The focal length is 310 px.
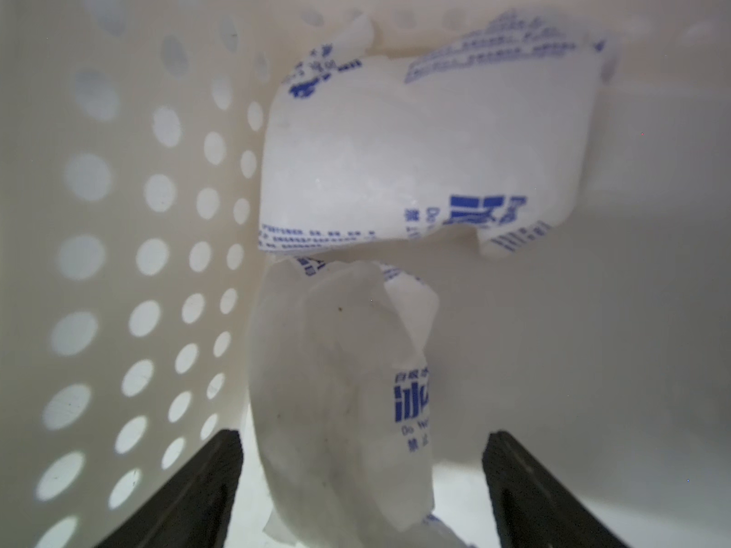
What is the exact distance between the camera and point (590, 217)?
0.102 m

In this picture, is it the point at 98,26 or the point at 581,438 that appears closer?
the point at 98,26

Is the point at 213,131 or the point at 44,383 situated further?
the point at 213,131

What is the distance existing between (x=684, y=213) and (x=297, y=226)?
117 millimetres

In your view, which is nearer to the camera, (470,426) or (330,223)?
(330,223)

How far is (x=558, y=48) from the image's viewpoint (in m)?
0.069

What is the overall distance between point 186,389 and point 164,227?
4.9 cm

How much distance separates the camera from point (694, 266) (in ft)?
0.319

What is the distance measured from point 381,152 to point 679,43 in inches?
3.28

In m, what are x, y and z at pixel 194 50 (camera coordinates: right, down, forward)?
(-0.043, -0.053, 0.076)

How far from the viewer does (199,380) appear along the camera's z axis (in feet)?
0.333

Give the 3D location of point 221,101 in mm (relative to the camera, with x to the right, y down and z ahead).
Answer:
(-42, -47, 87)

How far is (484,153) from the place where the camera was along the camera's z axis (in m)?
0.069

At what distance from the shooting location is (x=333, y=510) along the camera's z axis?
78 mm

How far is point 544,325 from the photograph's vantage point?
4.24 inches

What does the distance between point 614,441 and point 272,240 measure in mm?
127

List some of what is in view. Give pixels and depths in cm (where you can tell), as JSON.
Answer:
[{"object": "soft whitish ice pack", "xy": [332, 379]}, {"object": "white perforated tray", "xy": [104, 236], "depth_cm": 6.6}]

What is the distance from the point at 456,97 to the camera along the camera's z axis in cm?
7.0
